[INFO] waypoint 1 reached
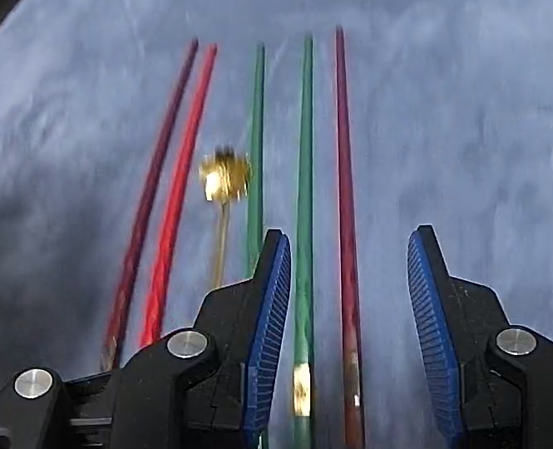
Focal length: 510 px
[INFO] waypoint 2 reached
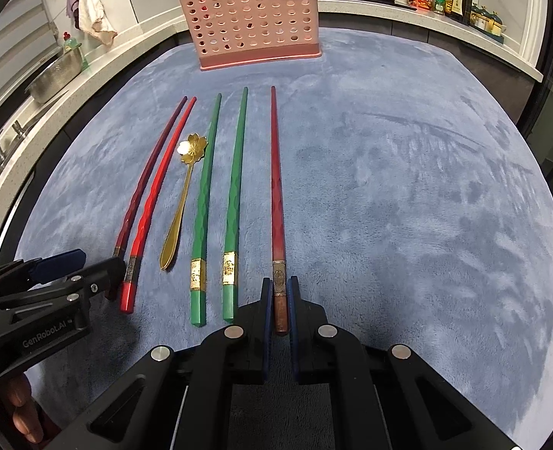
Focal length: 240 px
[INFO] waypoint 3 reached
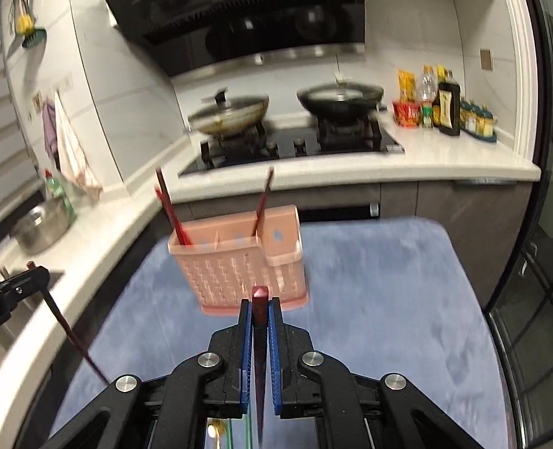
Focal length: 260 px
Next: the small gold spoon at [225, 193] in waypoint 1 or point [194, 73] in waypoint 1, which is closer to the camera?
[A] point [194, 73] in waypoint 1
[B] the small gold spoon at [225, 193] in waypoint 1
B
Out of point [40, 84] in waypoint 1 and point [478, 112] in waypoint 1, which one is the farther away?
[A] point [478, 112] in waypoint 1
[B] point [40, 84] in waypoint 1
B
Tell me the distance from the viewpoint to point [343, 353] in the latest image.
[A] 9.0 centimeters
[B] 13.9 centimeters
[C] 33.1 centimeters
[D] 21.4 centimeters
C
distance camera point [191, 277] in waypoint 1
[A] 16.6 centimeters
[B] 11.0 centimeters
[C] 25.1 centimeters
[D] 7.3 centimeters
C
